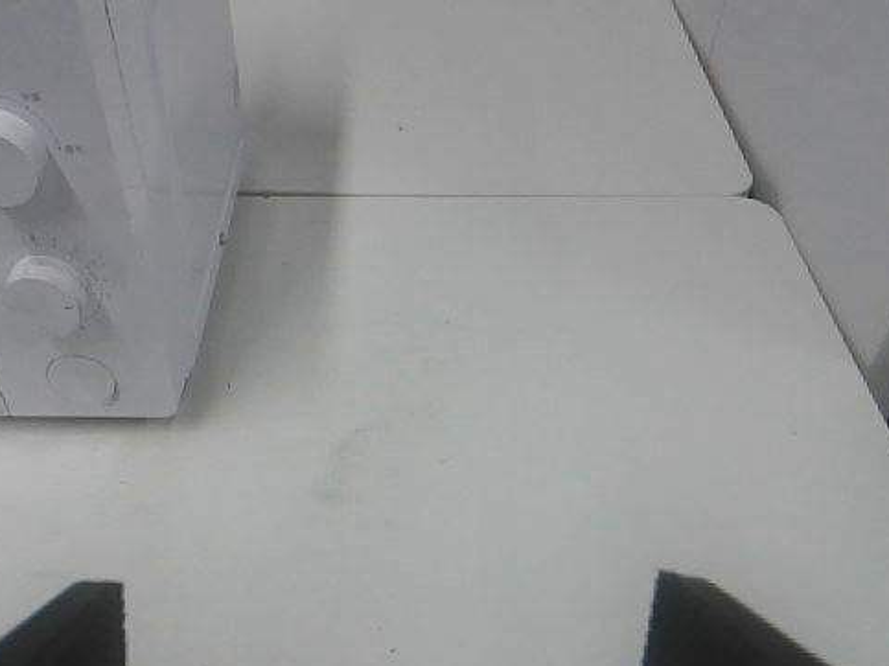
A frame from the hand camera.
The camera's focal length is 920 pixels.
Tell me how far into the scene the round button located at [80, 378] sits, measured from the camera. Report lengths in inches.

approximately 19.1 inches

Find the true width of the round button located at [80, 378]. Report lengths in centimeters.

approximately 3.5 centimeters

